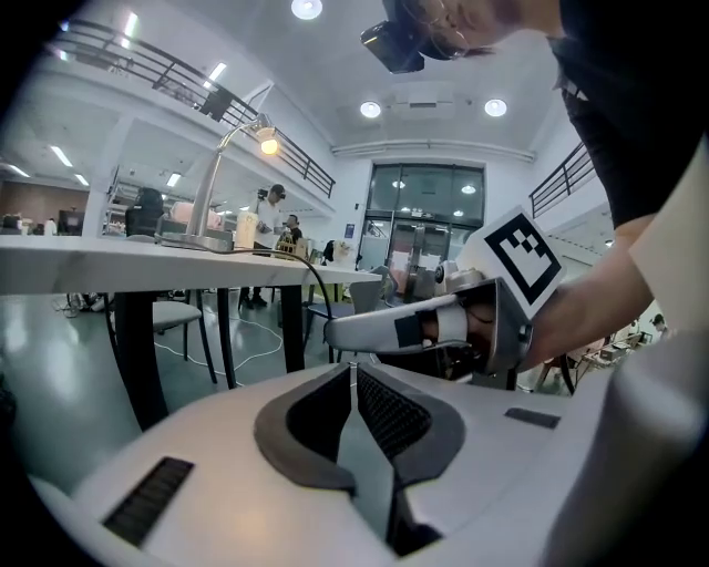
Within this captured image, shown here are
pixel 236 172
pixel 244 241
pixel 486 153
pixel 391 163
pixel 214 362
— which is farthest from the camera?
pixel 391 163

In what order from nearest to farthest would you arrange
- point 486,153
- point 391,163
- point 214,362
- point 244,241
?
1. point 244,241
2. point 214,362
3. point 486,153
4. point 391,163

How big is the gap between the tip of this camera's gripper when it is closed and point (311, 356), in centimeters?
135.0

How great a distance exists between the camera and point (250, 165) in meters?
2.486

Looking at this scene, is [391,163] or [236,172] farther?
[391,163]

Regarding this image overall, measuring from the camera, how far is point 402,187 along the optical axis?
4665 mm

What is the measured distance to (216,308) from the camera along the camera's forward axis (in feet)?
5.777

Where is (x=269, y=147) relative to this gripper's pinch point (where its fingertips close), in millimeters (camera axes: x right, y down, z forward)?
(-268, -469, 291)

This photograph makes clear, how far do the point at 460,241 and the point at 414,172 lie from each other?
2.577m

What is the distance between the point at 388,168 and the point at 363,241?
8.584 ft

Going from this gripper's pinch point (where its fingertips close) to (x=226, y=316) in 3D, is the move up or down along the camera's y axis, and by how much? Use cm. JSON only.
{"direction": "down", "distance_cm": 7.7}

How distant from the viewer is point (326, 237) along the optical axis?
5314mm

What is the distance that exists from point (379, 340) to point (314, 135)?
234.08 inches

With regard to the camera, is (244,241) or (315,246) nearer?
(244,241)

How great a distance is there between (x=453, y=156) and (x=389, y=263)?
12.161 ft

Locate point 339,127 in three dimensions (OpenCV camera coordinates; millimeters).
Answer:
(-461, -4898, 4169)

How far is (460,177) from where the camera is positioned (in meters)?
3.975

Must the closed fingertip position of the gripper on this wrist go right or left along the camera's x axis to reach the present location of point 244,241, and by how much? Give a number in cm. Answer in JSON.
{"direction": "left", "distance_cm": 45.2}

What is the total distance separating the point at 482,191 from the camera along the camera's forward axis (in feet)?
12.293

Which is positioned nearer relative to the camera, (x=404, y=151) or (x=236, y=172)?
(x=236, y=172)

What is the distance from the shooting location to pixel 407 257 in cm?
464.9

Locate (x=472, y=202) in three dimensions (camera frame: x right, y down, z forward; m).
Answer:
(3.334, -2.272, 3.884)

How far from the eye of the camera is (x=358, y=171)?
4876 mm

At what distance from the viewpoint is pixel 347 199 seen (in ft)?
16.522

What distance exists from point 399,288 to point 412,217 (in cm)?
210.8

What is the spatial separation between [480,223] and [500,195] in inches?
38.60

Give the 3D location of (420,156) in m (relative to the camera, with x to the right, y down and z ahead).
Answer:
(1.955, -3.725, 4.076)
